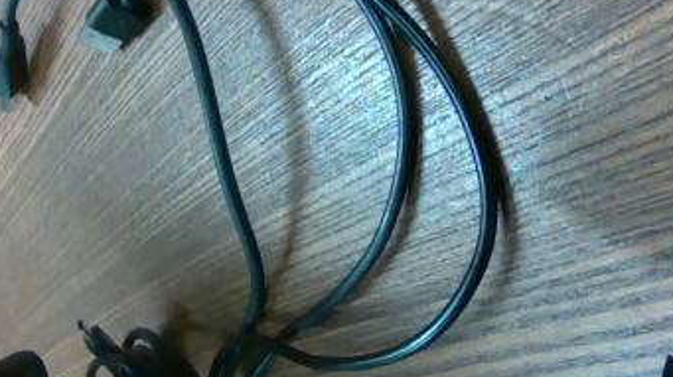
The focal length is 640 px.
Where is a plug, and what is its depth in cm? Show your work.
Location: (117, 22)
Endpoints: (90, 8), (139, 35)
Span in the image = sqrt((139 - 90)^2 + (35 - 8)^2) = 56 px
Actual span ≈ 1.7 cm
Distance = focal length * actual span / span in the image = 640 * 1.7 / 56 = 19.4 cm
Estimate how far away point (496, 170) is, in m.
0.129
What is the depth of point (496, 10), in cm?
12.1
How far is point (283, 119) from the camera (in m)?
0.167
